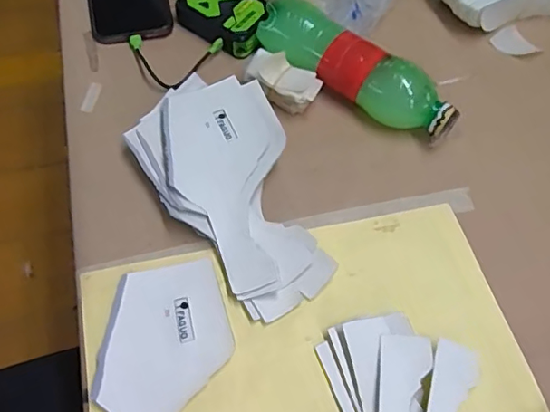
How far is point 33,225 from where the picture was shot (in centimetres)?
118.9

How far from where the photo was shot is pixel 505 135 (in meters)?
0.50

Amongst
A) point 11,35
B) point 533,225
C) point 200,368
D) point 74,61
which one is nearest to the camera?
point 200,368

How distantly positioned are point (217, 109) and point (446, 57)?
10.07 inches

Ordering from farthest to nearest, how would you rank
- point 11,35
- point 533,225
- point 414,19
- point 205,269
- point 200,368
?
point 11,35
point 414,19
point 533,225
point 205,269
point 200,368

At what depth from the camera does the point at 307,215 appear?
1.461ft

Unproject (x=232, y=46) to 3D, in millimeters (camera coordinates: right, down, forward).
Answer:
(-42, -159, 519)

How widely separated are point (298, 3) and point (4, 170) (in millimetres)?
1022

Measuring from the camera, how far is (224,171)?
0.43m

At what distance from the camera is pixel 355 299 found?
0.41m

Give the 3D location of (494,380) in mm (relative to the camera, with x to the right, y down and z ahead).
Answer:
(156, 125, 374)

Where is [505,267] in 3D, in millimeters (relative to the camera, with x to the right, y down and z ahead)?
(191, 51, 434)

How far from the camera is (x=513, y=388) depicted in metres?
0.38

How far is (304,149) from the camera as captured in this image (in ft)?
1.55

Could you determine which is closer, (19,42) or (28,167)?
(28,167)

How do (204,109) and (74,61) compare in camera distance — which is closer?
(204,109)

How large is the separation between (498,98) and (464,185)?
0.382 feet

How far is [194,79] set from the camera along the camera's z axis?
1.571ft

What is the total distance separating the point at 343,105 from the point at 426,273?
176 mm

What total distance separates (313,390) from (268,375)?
3.4 centimetres

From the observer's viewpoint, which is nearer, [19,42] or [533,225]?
[533,225]

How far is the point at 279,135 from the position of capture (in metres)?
0.45

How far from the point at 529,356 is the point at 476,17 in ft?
1.12
